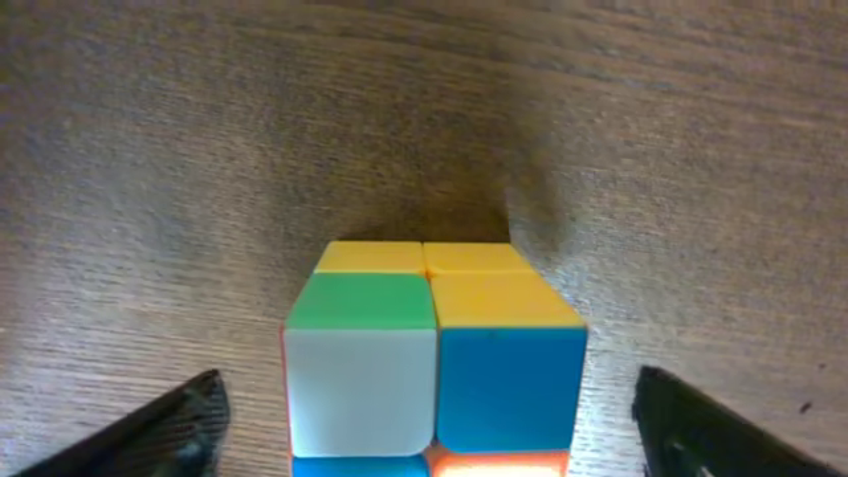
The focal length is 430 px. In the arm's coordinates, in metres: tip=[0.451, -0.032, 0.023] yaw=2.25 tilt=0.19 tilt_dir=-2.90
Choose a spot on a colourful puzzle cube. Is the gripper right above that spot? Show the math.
Colourful puzzle cube: pixel (435, 351)
Going straight down, the gripper lands at: (419, 394)
Offset right in the picture ≈ 0.001 m
Offset up in the picture ≈ 0.022 m
Picture right, in the arm's axes = (cos(yaw), sin(yaw)) = (cos(2.25), sin(2.25)) = (-0.628, 0.778)
Picture up, in the arm's axes = (-sin(yaw), cos(yaw)) = (-0.778, -0.628)
Move = offset right · picture right + offset up · picture up = 0.001 · (-0.628, 0.778) + 0.022 · (-0.778, -0.628) = (-0.018, -0.013) m
New position = tip + move = (0.451, -0.032) + (-0.018, -0.013) = (0.433, -0.045) m
Length of the move = √((-0.018)² + (-0.013)²) = 0.022 m
Lined up (within 0.02 m)? 0.022 ≥ 0.02, so no
